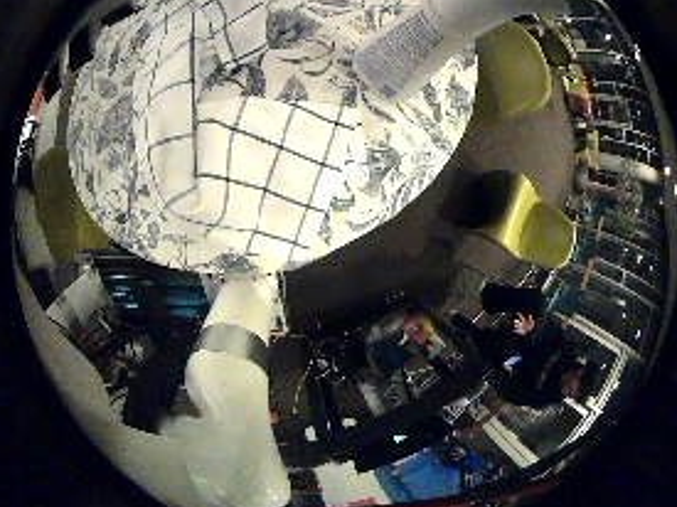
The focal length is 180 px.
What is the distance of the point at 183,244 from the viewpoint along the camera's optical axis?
216 millimetres

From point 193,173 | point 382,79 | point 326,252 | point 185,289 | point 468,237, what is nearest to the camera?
point 193,173

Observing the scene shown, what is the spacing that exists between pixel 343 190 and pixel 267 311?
0.725ft

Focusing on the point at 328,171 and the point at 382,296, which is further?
the point at 382,296

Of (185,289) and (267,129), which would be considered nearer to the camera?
(267,129)

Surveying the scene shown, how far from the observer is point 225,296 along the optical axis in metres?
0.26

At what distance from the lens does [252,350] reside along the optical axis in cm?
19.3

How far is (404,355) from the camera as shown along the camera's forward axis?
1.21 m

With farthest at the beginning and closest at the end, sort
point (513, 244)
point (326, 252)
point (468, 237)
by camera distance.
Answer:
point (468, 237) > point (513, 244) > point (326, 252)

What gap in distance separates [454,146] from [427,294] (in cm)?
168.2

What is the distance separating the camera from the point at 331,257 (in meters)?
1.26

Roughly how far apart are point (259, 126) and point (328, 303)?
1.36 meters

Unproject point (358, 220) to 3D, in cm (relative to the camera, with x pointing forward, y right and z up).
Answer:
(26.6, 2.9, 4.8)

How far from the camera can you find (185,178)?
0.450 feet

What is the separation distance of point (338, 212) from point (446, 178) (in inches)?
55.61

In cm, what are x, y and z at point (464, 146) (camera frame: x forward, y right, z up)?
(116.0, 104.8, 85.3)

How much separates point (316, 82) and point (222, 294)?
0.34 m

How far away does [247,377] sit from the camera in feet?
0.54

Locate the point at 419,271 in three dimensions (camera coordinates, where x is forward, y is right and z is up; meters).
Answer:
(1.543, 0.706, -0.177)

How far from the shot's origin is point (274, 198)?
218 millimetres

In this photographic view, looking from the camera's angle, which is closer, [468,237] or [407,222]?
[407,222]

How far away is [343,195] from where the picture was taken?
9.74 inches

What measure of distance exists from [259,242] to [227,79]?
0.23m
